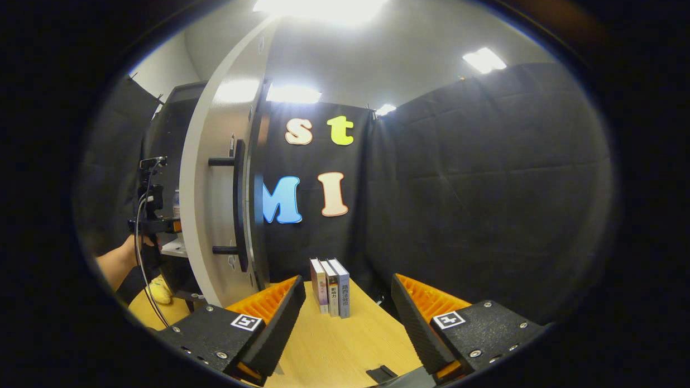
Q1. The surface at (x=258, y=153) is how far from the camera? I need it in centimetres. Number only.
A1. 44.1

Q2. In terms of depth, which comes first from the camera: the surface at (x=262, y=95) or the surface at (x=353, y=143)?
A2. surface at (x=262, y=95)

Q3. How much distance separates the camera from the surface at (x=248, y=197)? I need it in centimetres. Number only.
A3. 40.4

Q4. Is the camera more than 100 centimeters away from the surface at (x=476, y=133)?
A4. No

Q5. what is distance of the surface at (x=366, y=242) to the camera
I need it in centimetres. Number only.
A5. 108.1

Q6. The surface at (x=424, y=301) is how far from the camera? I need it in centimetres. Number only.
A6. 9.0

